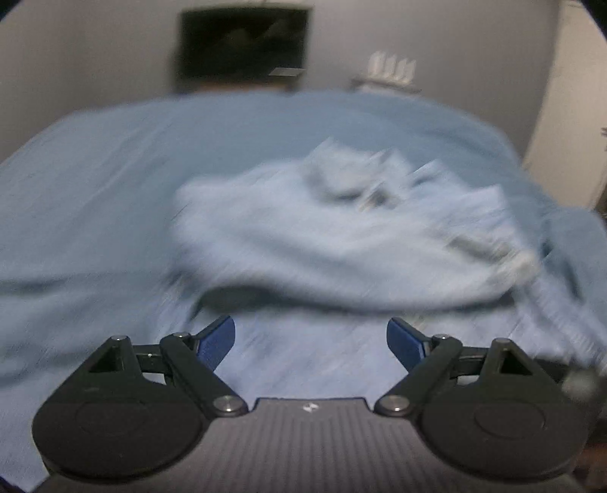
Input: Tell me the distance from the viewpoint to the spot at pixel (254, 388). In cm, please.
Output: 21.7
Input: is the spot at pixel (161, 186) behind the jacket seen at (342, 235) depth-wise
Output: Yes.
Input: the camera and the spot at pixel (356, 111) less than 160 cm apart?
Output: Yes.
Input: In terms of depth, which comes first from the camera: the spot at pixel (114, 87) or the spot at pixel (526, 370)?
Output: spot at pixel (526, 370)
